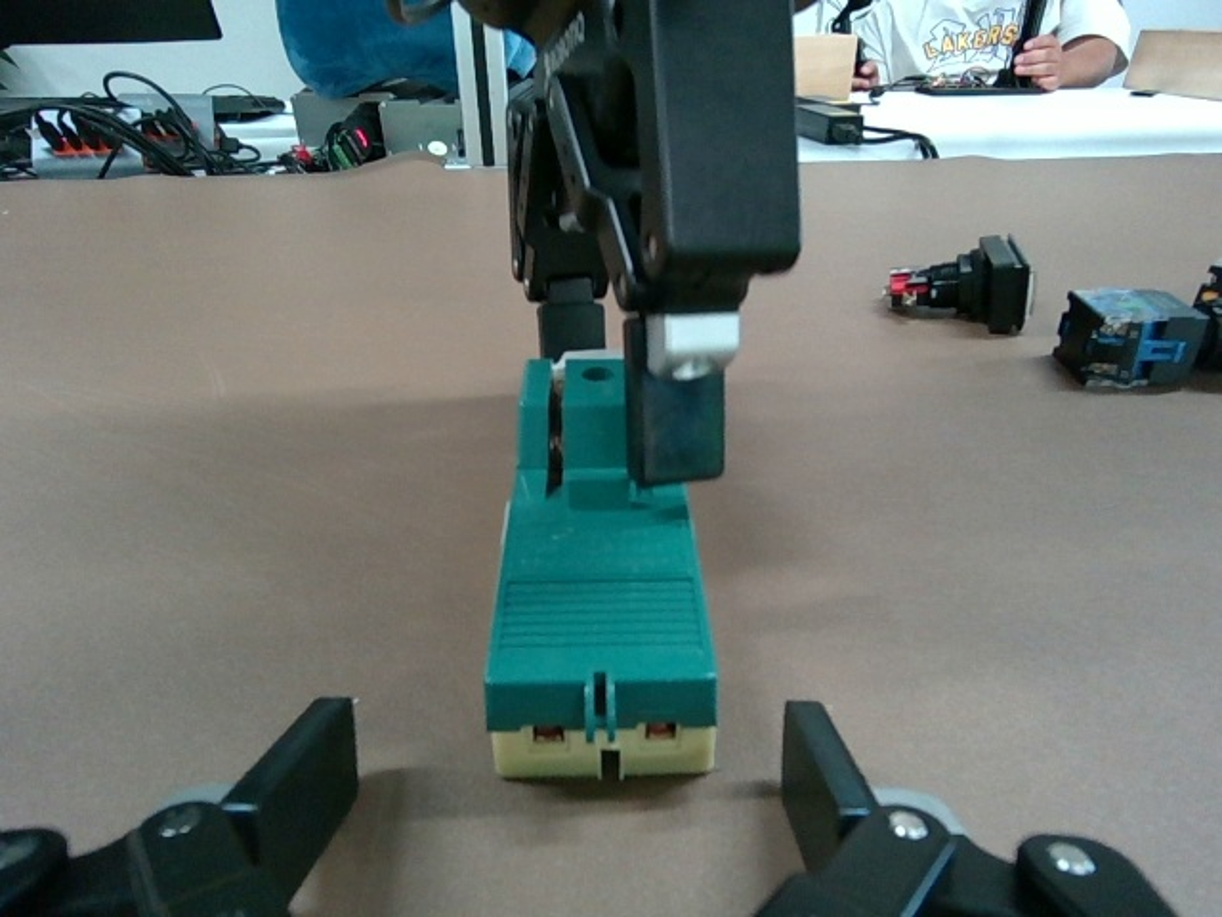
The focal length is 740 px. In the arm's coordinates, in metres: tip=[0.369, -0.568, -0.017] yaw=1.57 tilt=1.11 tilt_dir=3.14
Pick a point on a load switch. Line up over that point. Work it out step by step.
Load switch: at (602, 631)
Where the gripper would land: (570, 746)
Offset right in the picture ≈ 0.008 m
Offset up in the picture ≈ -0.002 m
Picture right, in the arm's axes = (cos(yaw), sin(yaw)) = (cos(1.57), sin(1.57)) = (0.001, 1.000)
Picture up, in the arm's axes = (-sin(yaw), cos(yaw)) = (-1.000, 0.001)
Move = offset right · picture right + offset up · picture up = 0.008 · (0.001, 1.000) + (-0.002) · (-1.000, 0.001) = (0.002, 0.008) m
Goal = tip + move = (0.369, -0.568) + (0.002, 0.008) = (0.371, -0.560) m
Distance to move = √(0.002² + 0.008²) = 0.008 m
Lined up already (within 0.02 m)? 0.008 < 0.02, so yes
